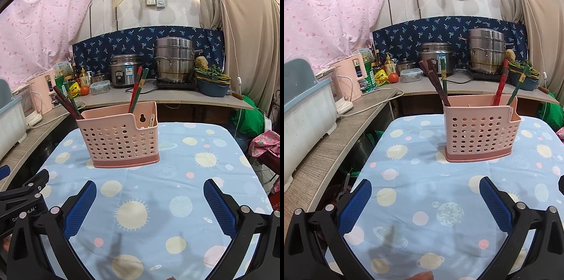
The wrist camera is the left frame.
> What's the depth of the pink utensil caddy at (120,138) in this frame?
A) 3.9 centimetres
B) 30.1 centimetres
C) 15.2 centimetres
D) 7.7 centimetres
B) 30.1 centimetres
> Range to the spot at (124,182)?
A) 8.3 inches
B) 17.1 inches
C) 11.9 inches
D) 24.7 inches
C) 11.9 inches
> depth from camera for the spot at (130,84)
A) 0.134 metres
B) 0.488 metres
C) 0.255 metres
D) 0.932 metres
D) 0.932 metres
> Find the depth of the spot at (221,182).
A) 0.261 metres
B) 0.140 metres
A) 0.261 metres
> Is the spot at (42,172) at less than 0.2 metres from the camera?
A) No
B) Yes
B) Yes
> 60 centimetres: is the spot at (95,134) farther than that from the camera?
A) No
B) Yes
A) No
